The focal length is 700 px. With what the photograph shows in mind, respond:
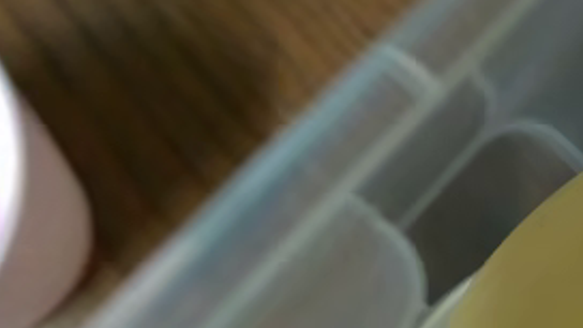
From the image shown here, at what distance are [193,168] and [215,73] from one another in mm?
29

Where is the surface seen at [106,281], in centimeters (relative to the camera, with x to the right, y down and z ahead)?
(-5.0, 3.3, 20.3)

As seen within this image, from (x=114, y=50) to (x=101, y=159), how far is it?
0.033 metres

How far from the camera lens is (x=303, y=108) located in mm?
215

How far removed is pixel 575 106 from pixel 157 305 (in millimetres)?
142

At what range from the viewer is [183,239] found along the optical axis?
0.206 metres

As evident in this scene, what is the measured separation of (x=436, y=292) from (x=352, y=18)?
0.089 meters

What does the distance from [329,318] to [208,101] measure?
7.3cm

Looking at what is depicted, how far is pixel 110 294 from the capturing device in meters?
0.202

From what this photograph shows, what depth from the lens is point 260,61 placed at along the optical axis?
0.218 meters

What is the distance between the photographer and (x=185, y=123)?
0.214m

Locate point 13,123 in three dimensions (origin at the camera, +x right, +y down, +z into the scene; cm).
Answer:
(-4.6, -0.6, 12.7)

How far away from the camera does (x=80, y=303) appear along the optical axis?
20.1 cm

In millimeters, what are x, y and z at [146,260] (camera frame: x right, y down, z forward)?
(-40, 28, 204)

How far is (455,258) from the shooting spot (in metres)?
0.203

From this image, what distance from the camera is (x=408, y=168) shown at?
0.210m

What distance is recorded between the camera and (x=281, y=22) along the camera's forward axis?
0.726 feet

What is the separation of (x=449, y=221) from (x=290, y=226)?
0.048 metres
